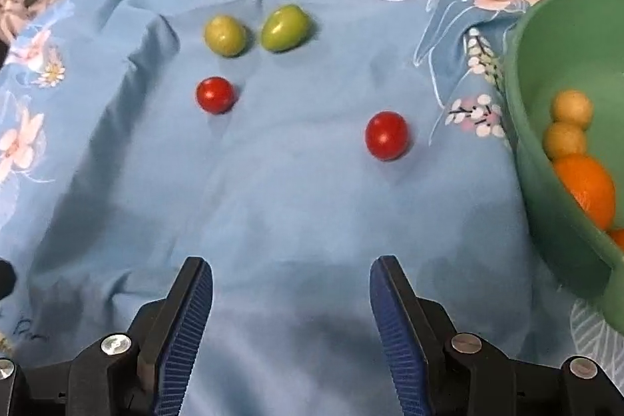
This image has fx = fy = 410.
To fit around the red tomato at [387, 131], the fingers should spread one inch.
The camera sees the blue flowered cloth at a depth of eleven inches.
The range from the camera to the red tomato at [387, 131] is nine inches.
